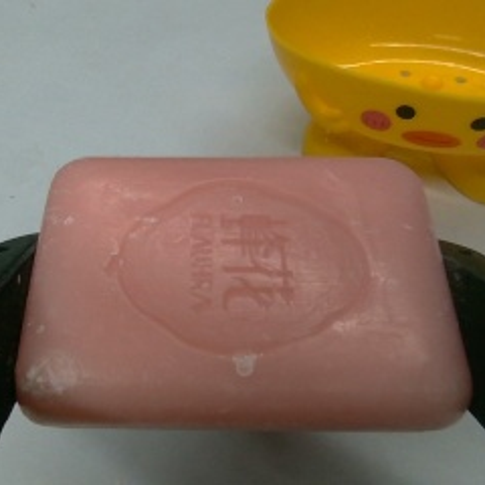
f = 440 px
closer one? the yellow bowl @ column 435, row 75 / the pink soap bar @ column 241, row 308
=> pink soap bar
How wide is the pink soap bar @ column 241, row 308, so I know how far to open the claw in millimetres?
=> 47
If you measured the pink soap bar @ column 241, row 308 with a tape, what would you get along its longest side in millimetres?
=> 72
how far apart the pink soap bar @ column 241, row 308 and the yellow bowl @ column 435, row 75
Answer in millimetres.
=> 155
